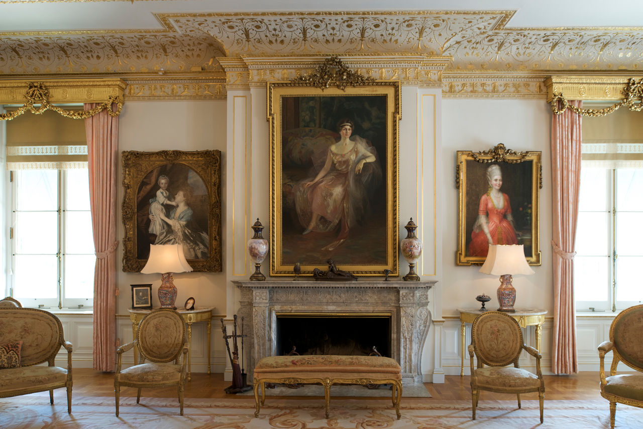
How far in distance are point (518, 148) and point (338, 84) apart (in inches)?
112

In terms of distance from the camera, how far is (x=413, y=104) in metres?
6.29

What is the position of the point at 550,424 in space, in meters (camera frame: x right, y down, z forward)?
(2.36, 2.15, 4.79)

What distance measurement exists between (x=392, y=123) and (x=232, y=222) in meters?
2.54

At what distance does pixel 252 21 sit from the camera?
5969 mm

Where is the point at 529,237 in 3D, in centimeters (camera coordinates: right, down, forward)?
(302, 33, 676)

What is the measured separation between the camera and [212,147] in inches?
273

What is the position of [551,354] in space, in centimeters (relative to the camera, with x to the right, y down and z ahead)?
(328, 200, 662)

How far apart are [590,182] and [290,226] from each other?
4.67 m

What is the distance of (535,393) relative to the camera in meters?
5.83

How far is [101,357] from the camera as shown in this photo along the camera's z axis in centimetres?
664

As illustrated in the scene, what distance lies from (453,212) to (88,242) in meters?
5.62

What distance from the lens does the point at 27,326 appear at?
545cm

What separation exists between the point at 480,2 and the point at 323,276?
152 inches

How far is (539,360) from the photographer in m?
4.89

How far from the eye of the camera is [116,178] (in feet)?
22.9

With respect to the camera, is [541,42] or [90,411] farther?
[541,42]

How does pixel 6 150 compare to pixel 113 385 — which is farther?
pixel 6 150

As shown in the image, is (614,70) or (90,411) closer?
(90,411)

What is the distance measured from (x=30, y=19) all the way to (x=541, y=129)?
7195mm

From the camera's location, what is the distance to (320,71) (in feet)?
20.3
